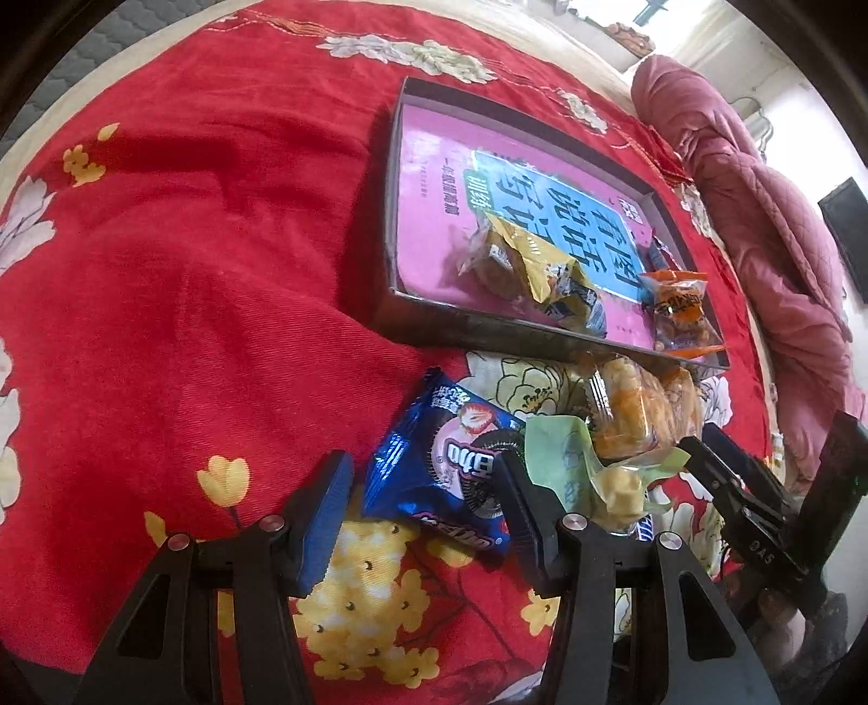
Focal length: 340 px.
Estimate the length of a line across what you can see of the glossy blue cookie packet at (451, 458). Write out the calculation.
Actual span: about 5.3 cm
Endpoints: (431, 528), (471, 392)
Span in pixels = sqrt((471 - 431)^2 + (528 - 392)^2) = 142 px
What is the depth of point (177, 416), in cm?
9.4
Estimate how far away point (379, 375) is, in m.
0.126
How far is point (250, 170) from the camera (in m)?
0.145
